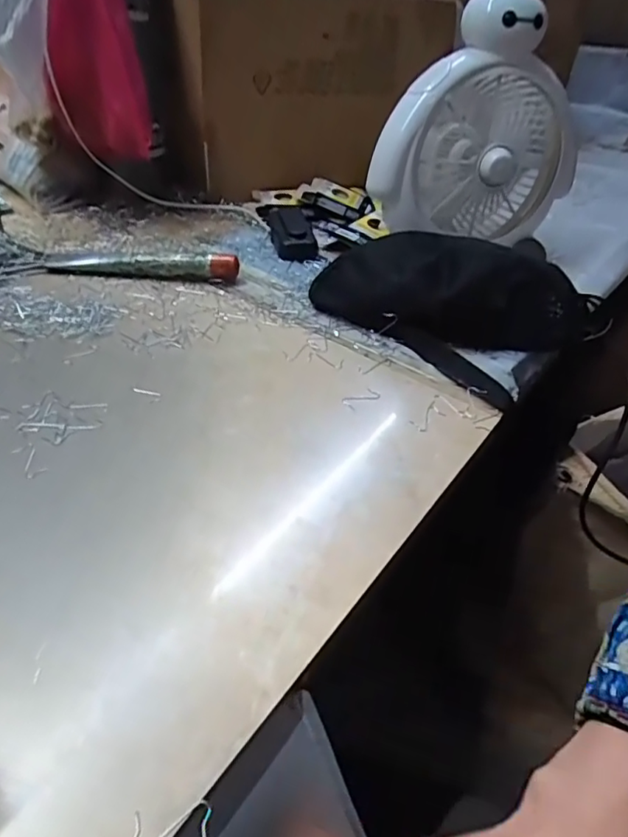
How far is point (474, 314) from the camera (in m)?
0.52
